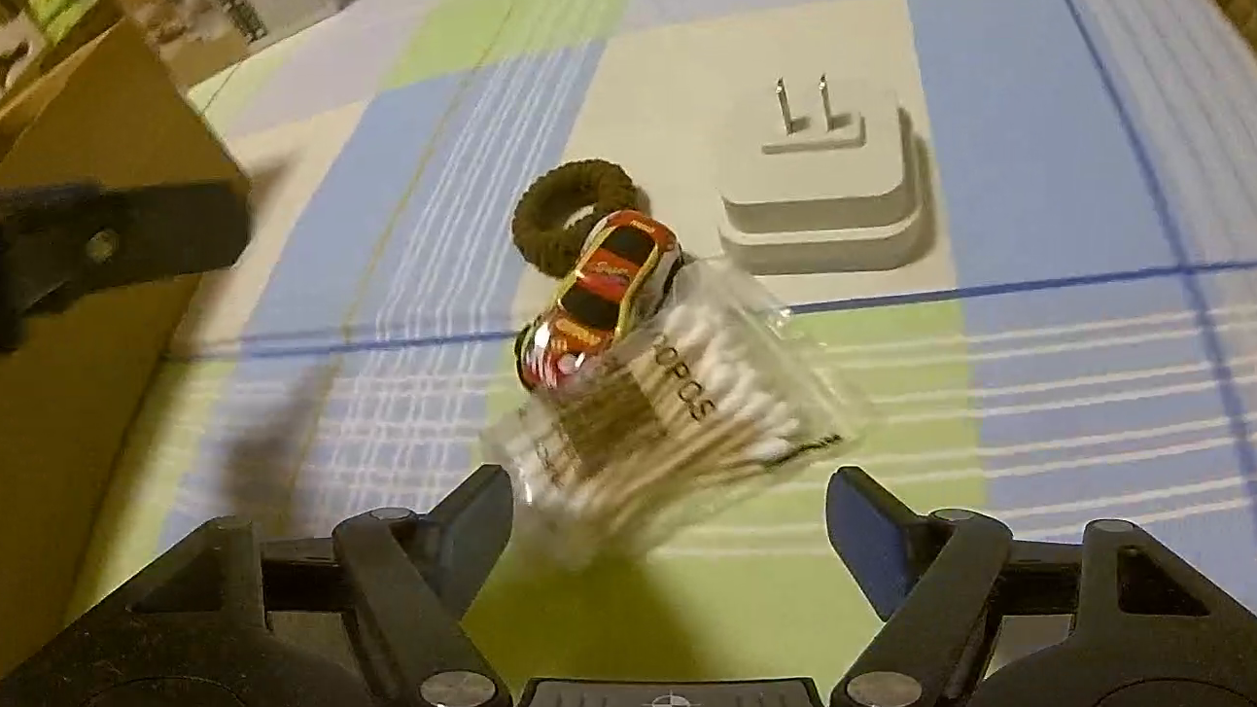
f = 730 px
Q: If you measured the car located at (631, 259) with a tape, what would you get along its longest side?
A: Roughly 62 millimetres.
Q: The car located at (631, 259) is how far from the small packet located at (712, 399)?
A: Roughly 53 millimetres.
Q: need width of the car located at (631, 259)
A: Roughly 25 millimetres.
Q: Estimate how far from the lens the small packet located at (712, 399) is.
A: Roughly 189 millimetres.
